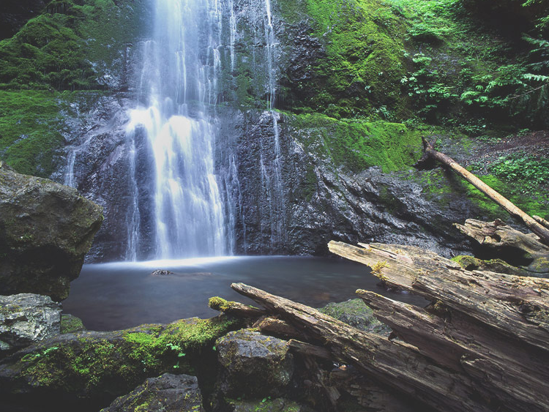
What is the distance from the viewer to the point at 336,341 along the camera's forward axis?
2.49m

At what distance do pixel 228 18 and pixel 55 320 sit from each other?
15771mm

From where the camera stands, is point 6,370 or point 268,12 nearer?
point 6,370

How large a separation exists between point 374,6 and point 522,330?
17.3 m

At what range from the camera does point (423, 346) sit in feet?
7.27

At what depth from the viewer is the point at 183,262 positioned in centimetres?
919

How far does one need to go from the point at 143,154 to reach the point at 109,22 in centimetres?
688

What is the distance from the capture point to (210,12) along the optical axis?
1485 cm

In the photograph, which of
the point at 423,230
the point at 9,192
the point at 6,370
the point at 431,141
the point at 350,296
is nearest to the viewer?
the point at 6,370

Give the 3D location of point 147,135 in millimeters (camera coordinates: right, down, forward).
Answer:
(-4481, -2500, 10621)

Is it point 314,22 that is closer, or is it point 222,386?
point 222,386

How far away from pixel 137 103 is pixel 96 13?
4.84 metres

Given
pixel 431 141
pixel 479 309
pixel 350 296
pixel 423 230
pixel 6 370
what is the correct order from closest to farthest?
pixel 479 309 → pixel 6 370 → pixel 350 296 → pixel 423 230 → pixel 431 141

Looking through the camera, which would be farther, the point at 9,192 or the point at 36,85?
the point at 36,85

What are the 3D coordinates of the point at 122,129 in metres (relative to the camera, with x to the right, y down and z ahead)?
(-5.20, -2.63, 10.31)

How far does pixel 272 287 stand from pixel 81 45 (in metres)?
12.2

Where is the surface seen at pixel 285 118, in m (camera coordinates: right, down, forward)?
(0.45, -3.43, 11.78)

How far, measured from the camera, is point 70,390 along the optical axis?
244 cm

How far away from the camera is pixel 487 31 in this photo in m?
14.0

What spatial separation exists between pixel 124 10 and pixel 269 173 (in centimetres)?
1010

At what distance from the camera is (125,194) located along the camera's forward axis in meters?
9.52

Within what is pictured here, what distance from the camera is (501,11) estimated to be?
527 inches

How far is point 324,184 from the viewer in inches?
415
